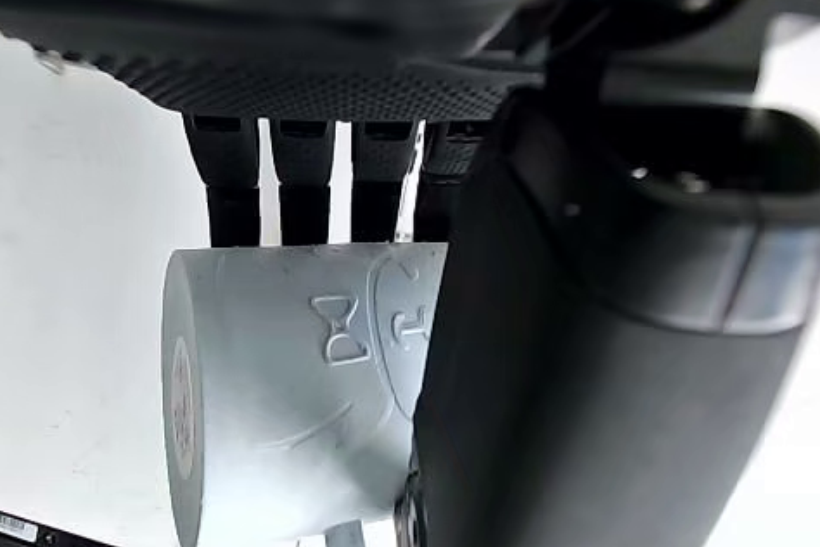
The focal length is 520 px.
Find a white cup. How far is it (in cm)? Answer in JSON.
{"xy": [293, 347], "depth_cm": 10.8}
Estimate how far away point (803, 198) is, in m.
0.040
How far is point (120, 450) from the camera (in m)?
0.435
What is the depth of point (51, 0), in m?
0.048
